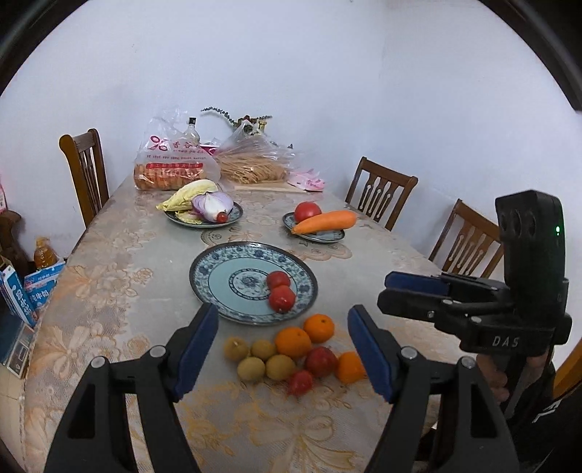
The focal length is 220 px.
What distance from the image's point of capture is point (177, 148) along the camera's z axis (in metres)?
0.578

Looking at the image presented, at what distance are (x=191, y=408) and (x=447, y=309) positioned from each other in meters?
0.209

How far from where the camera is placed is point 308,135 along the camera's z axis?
1335mm

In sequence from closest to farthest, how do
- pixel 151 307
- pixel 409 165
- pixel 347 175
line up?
pixel 151 307, pixel 409 165, pixel 347 175

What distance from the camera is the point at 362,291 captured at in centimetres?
34.7

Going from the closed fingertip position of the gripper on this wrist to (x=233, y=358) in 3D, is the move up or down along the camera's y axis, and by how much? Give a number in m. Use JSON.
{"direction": "down", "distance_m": 0.069}

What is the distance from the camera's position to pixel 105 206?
0.423 metres

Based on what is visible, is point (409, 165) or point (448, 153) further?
point (409, 165)

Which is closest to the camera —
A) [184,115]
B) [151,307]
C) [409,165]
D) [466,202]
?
[151,307]

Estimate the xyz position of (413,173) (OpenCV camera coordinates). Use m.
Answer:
(0.854, -0.484, 1.199)

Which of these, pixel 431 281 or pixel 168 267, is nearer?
pixel 431 281

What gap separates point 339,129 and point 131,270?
5.199ft

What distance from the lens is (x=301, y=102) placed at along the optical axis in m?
1.188

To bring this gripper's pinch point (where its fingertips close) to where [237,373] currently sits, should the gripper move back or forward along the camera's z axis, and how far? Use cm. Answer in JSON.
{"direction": "forward", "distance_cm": 5.9}

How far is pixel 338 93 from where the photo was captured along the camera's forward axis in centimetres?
124.3

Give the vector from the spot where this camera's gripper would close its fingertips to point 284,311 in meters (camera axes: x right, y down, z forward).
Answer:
(0.005, 0.040, 0.126)

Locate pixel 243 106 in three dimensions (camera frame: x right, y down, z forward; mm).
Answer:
(-214, -804, 1063)

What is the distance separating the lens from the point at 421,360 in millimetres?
65

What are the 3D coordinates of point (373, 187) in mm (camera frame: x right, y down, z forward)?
(568, -373, 1253)

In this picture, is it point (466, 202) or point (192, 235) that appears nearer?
point (192, 235)

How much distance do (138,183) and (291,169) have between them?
1.874 ft

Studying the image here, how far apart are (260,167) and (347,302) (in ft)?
1.949

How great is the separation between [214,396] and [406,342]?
255 mm

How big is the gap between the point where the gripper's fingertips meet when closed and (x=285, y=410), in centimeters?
11.7

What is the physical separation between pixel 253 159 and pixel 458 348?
81.8 centimetres

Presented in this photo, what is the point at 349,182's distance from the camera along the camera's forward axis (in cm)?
170.0

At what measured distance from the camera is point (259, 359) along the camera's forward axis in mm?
189
